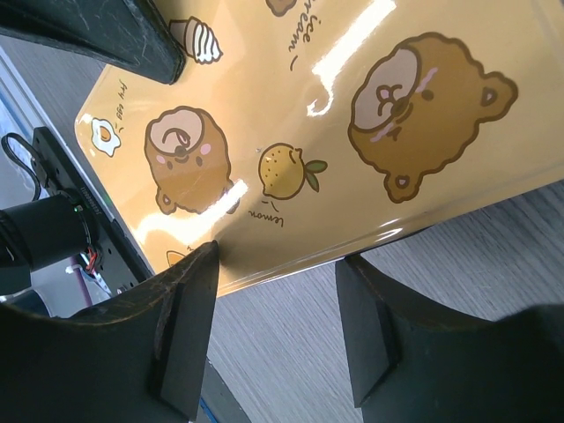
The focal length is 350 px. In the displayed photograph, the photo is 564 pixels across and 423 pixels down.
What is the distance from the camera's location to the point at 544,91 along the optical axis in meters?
0.075

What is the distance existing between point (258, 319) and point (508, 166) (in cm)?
19.8

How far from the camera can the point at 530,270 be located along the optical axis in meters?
0.131

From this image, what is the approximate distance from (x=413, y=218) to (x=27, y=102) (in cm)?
41.9

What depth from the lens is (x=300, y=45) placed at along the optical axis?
0.325 ft

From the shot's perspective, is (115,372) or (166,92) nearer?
(115,372)

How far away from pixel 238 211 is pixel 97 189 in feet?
0.835

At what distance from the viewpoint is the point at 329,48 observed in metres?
0.095

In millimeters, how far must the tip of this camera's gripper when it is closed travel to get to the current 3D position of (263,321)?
111

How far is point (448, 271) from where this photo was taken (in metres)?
0.150

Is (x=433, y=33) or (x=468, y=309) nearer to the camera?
(x=433, y=33)

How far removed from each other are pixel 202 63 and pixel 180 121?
0.083 ft

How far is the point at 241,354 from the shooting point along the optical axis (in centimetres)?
27.4

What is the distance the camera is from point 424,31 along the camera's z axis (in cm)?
8.2

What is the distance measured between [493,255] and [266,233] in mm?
91

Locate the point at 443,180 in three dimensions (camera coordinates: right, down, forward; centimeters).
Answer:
(4.2, -0.8, 9.1)

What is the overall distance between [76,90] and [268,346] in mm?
265

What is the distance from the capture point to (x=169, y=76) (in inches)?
4.92

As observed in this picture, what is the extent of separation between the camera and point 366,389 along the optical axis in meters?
0.097

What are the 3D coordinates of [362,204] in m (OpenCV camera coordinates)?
(0.024, -0.002, 0.106)

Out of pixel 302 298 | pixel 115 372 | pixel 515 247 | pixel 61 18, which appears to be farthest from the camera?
pixel 302 298

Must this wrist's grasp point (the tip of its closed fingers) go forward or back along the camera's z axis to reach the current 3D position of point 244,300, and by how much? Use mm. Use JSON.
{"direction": "forward", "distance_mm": 98}

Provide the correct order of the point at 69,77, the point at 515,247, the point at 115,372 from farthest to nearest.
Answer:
the point at 69,77 → the point at 515,247 → the point at 115,372

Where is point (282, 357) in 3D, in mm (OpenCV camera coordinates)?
(-1, 103, 243)

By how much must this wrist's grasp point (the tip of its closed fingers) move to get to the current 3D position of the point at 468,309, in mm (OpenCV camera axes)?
(84, 26, 2)

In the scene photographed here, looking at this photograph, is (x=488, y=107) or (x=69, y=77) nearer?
(x=488, y=107)

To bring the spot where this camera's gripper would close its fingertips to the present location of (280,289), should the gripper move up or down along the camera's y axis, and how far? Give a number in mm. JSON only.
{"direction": "down", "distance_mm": 32}
